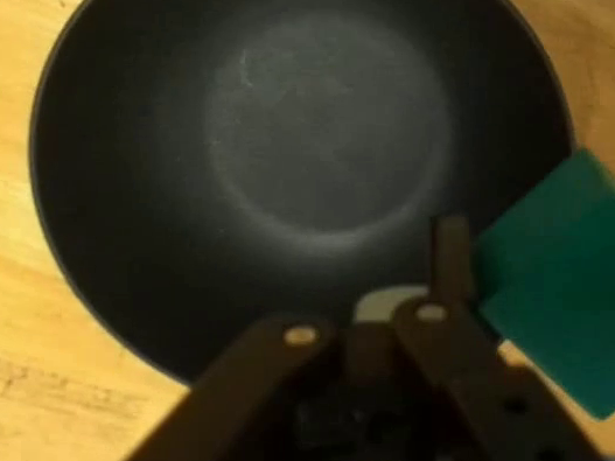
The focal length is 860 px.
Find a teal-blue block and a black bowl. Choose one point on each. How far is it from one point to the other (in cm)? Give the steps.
Teal-blue block: at (601, 286), depth ≈ 14.7 cm
Black bowl: at (325, 116), depth ≈ 32.5 cm
Difference in the image plane ≈ 8.0 cm
Depth difference = 32.5 − 14.7 = 17.8 cm
Straight-line distance = √(difference in the image plane² + depth difference²) = √(8.0² + 17.8²) = 19.5 cm
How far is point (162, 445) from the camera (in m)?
0.095
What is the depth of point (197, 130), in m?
0.326
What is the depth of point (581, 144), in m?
0.334
